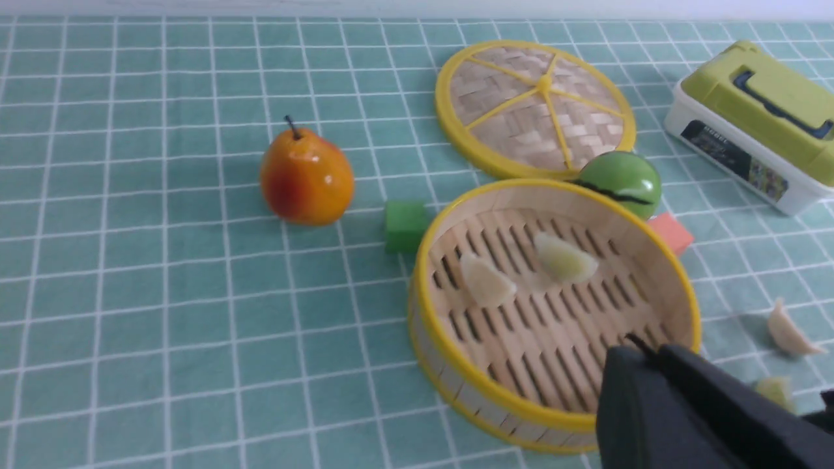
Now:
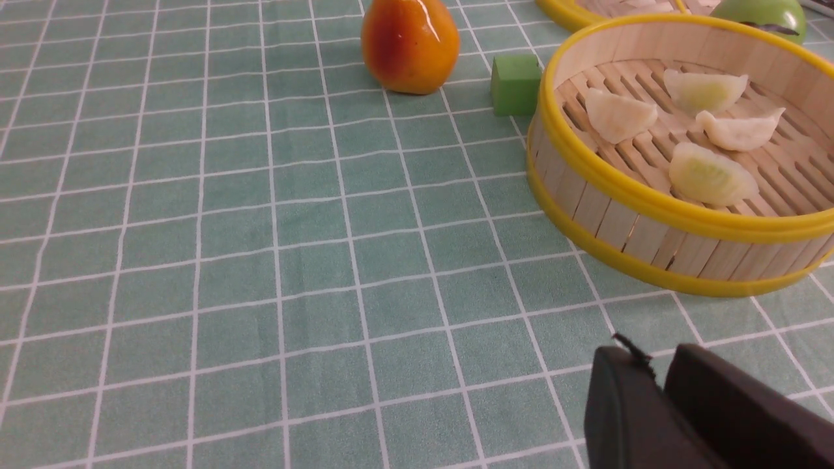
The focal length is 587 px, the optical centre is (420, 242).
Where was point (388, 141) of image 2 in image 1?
[281, 278]
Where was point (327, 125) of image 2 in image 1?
[223, 257]
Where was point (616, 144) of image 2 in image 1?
[483, 308]
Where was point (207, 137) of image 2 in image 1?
[104, 267]
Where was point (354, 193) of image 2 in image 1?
[244, 337]
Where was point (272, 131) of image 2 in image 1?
[169, 263]
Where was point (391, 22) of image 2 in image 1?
[287, 176]
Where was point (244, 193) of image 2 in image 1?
[138, 336]
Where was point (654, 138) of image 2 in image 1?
[516, 299]
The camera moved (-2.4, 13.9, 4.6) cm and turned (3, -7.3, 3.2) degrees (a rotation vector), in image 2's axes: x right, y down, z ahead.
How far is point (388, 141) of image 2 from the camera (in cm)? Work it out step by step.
In image 1: (281, 278)
Lens distortion: small
With the camera's turn undone = (281, 278) rotated by (-3, 7.3, -3.2) degrees = (361, 313)
Disparity in y = 313 - 141 = 172 px
Pixels from centre = 313 - 242 = 71 px
Depth = (focal length · move down - pixels from centre · move ahead) / disparity = (587 · 13.9 - 71 · 4.6) / 172 = (8159.3 - 326.6) / 172 = 7832.7 / 172 = 45.5 cm
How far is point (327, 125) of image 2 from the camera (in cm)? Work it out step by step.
In image 1: (223, 257)
Lens distortion: small
With the camera's turn undone = (223, 257) rotated by (-3, 7.3, -3.2) degrees = (305, 295)
Disparity in y = 295 - 125 = 170 px
Pixels from centre = 295 - 242 = 53 px
Depth = (focal length · move down - pixels from centre · move ahead) / disparity = (587 · 13.9 - 53 · 4.6) / 170 = (8159.3 - 243.8) / 170 = 7915.5 / 170 = 46.6 cm
